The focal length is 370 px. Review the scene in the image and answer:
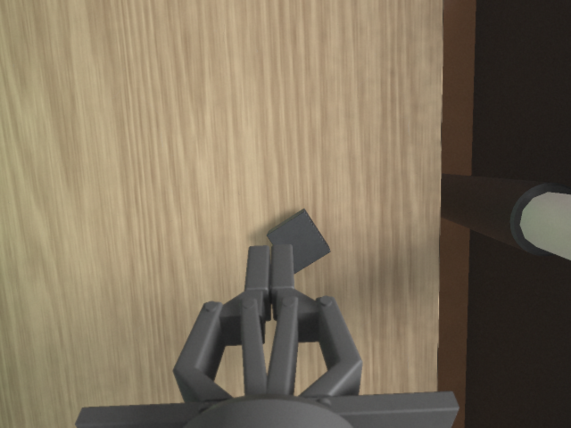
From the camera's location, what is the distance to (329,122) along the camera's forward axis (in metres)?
0.46

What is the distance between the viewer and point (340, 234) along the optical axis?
47.4 cm

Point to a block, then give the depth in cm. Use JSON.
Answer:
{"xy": [300, 239], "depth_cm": 44.5}

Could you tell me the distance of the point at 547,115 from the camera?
74.8cm

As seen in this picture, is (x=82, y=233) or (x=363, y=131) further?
(x=82, y=233)

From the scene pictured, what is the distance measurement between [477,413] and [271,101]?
3.809 ft

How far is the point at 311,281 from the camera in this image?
1.590 feet

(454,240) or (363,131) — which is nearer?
(363,131)

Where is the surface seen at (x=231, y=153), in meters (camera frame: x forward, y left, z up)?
(0.466, 0.069, 0.077)

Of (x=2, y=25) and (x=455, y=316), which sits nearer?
(x=2, y=25)

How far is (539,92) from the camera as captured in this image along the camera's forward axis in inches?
30.32

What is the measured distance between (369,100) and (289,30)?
128mm

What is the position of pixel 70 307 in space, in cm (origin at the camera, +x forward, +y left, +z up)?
(50.7, 29.8, -12.9)

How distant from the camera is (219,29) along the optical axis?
0.45 metres

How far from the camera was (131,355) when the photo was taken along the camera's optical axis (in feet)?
1.68

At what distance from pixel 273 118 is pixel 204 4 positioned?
15.7 centimetres

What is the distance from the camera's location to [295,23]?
1.445 ft

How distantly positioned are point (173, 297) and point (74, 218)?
0.17m
